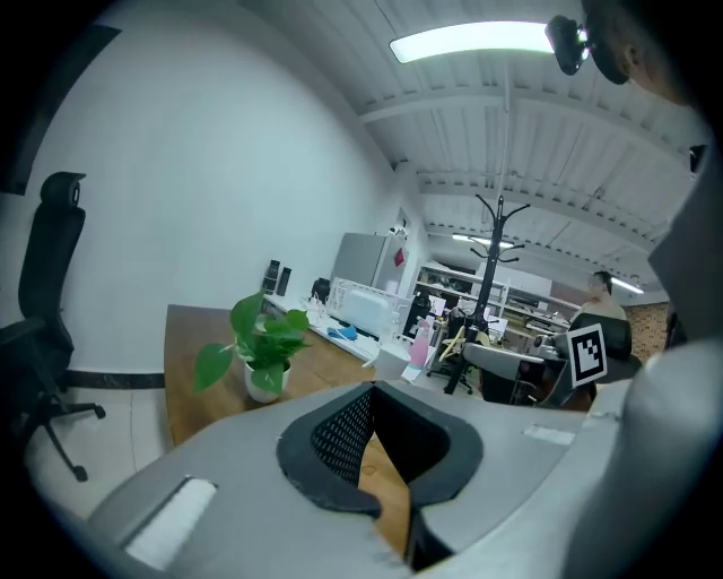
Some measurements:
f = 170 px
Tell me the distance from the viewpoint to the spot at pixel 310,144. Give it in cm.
111.6 cm.
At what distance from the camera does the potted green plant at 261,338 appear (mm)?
305 mm.
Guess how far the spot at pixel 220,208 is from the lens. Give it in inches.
31.7 in.
